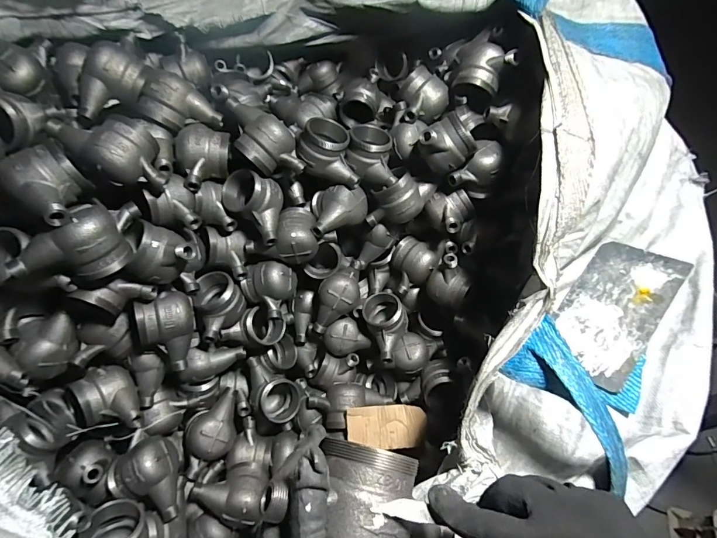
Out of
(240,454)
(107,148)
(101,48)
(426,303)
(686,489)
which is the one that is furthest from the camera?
(686,489)

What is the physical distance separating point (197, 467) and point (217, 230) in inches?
16.74

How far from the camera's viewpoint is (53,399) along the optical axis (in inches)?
24.35

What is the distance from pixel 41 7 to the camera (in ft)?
1.977

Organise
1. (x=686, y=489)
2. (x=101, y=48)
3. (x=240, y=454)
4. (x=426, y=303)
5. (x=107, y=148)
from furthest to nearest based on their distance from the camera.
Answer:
(x=686, y=489)
(x=426, y=303)
(x=240, y=454)
(x=101, y=48)
(x=107, y=148)

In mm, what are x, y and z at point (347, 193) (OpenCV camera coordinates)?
(-20, -134, 690)

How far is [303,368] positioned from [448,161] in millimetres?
505

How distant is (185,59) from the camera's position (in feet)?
2.451

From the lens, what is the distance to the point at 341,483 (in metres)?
0.276

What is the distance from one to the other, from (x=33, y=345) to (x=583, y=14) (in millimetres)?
1024

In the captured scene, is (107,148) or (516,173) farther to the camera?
(516,173)

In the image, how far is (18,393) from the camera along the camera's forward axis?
1.918ft

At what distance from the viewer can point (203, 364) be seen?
711 mm

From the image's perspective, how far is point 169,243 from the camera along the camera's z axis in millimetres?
573

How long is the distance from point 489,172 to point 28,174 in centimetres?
66.7

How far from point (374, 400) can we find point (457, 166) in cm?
46.2

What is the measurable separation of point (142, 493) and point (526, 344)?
61.1 centimetres

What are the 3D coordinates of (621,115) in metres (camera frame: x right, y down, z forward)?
(0.366, -0.213, 0.540)

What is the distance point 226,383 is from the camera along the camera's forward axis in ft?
2.532

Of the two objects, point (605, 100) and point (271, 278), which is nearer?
point (605, 100)

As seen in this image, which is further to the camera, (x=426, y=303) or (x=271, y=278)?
(x=426, y=303)

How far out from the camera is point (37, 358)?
0.570m

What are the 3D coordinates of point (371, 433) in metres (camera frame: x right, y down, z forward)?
(0.024, 0.296, 0.701)
